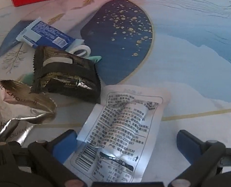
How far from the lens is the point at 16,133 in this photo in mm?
141

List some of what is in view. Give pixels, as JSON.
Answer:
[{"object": "clear packet", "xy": [120, 130]}]

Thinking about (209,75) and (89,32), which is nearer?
(209,75)

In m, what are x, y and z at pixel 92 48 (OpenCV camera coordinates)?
(-0.029, -0.056, 0.223)

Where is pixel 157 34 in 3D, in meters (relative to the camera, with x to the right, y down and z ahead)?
(0.056, -0.080, 0.230)

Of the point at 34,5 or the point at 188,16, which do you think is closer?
the point at 188,16

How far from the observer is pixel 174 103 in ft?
0.570

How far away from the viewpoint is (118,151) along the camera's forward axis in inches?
5.36

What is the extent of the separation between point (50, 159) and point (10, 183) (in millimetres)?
24

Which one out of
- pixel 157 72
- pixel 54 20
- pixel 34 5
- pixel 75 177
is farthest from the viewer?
pixel 34 5

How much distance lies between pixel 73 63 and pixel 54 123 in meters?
0.061

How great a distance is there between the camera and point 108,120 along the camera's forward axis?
0.156m

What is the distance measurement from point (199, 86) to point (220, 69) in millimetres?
43

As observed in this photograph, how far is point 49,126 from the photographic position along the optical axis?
16.8cm

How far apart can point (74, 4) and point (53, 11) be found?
0.039m

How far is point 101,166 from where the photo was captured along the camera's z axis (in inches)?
5.31

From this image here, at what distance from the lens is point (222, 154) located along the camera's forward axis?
2.86 inches

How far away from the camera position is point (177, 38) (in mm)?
224
